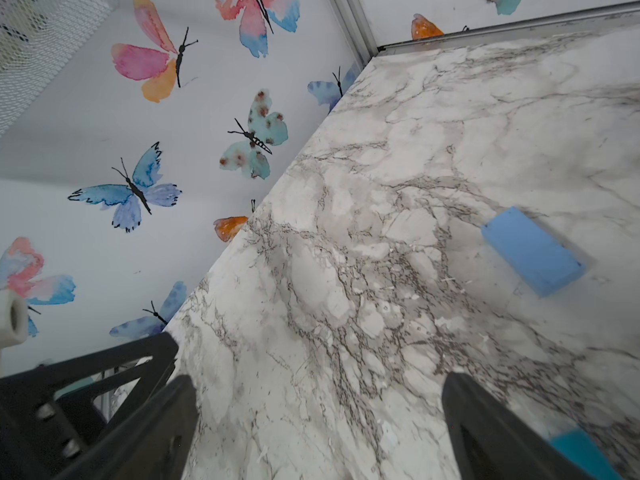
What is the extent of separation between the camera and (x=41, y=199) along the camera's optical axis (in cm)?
35.6

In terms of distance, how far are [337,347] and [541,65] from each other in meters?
0.34

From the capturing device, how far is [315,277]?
1.020 feet

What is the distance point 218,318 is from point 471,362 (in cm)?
30.7

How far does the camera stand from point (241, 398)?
0.29 m

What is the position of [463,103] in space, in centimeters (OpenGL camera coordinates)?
(16.6, 14.7, -31.4)

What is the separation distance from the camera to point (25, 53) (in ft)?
0.97

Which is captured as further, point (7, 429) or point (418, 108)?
point (418, 108)

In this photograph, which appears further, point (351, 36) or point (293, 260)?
point (351, 36)

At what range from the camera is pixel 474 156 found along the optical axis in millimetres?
272

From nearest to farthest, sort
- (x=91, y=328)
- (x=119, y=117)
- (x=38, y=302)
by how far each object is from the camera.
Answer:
(x=119, y=117) < (x=38, y=302) < (x=91, y=328)

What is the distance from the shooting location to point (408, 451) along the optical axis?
0.19 metres

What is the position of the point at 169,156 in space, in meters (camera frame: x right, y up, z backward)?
(-0.240, 0.124, -0.419)

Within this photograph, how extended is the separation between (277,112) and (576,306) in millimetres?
471

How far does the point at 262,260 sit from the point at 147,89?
28.0 centimetres

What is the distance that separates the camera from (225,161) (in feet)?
1.54

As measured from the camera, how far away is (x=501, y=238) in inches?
8.19
